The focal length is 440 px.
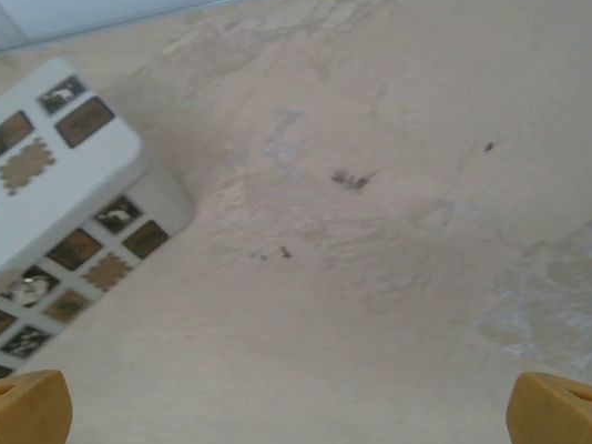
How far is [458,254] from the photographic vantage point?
0.279 m

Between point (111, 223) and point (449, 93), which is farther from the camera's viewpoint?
point (449, 93)

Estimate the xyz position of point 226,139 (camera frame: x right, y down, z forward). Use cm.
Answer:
(-6.2, -7.3, 38.9)

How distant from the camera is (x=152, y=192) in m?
0.305

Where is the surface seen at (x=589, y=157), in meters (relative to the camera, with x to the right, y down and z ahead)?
(0.193, -0.043, 0.291)

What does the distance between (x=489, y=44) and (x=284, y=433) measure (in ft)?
1.107

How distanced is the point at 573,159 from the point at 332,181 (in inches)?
6.40

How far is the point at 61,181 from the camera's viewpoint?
282 millimetres

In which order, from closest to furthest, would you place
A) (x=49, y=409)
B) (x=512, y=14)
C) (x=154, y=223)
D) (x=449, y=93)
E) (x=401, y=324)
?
(x=49, y=409) → (x=401, y=324) → (x=154, y=223) → (x=449, y=93) → (x=512, y=14)

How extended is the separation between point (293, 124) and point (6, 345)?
275mm

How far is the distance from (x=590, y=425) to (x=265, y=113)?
0.356 metres

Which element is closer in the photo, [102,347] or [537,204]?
[537,204]

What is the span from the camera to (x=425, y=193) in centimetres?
30.8

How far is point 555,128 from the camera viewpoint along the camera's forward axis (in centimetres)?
31.0

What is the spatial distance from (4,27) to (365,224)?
70.7cm

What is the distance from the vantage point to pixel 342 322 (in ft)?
0.901

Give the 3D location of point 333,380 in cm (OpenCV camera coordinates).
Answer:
(2.2, 9.4, 25.7)

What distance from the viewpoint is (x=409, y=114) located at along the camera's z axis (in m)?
0.350

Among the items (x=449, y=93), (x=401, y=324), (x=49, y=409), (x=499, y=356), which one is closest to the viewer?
(x=49, y=409)

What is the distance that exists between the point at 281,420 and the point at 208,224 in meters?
0.157

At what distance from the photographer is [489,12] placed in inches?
15.24

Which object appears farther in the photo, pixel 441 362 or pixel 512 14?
pixel 512 14

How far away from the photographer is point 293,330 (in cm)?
28.0
